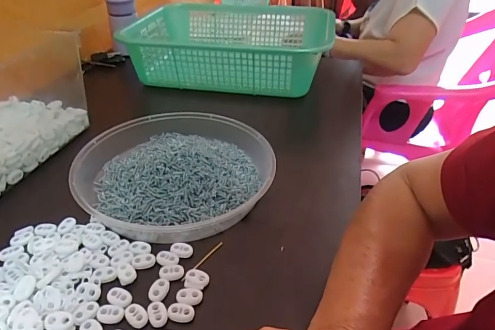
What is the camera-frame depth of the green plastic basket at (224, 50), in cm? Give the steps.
Edges: (114, 34), (332, 46)
Actual span parallel to the image plane ~ 44.2 cm
Span in the image = sqrt((332 - 114)**2 + (46 - 34)**2) = 218 px
Focal length ~ 360 px
Depth = focal length * actual span / span in the image = 360 * 44.2 / 218 = 73.0 cm
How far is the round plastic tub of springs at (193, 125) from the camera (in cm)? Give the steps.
Edges: (68, 177), (274, 177)
Actual span parallel to the image plane ~ 25.0 cm
Span in the image = 274 - 68 = 206 px
Depth = focal length * actual span / span in the image = 360 * 25.0 / 206 = 43.7 cm
